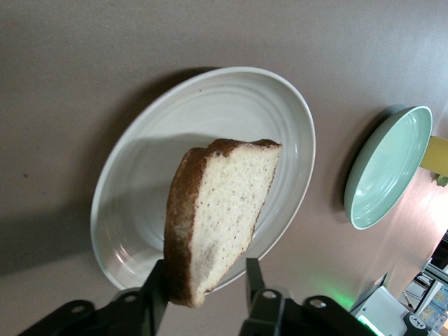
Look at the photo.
how much left or right till im lined up with the bread slice at x=220, y=214
Answer: Right: 0.7 centimetres
the depth at the bread slice at x=220, y=214?
Answer: 14.8 centimetres
